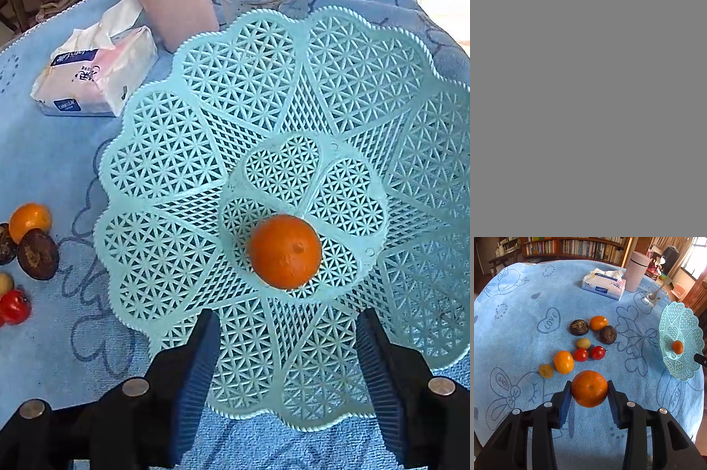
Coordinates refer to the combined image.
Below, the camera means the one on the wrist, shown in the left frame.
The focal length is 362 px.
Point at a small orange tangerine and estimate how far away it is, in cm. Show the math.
Position in the image: (286, 250)
Endpoints: (259, 278), (309, 224)
Apparent size = sqrt((309 - 259)^2 + (278 - 224)^2) = 74 px
True size ≈ 3.7 cm
Distance = focal length * true size / apparent size = 362 * 3.7 / 74 = 18.1 cm
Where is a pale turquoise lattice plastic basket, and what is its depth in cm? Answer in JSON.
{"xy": [407, 137], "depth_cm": 18.3}
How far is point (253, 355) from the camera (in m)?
0.17
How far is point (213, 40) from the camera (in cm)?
17.2
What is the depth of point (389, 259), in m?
0.19
